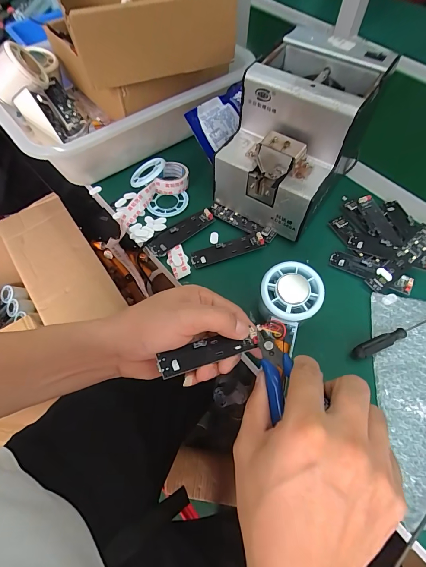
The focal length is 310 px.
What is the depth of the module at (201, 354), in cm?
26.7
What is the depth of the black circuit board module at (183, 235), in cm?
39.4
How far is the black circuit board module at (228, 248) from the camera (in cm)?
38.0
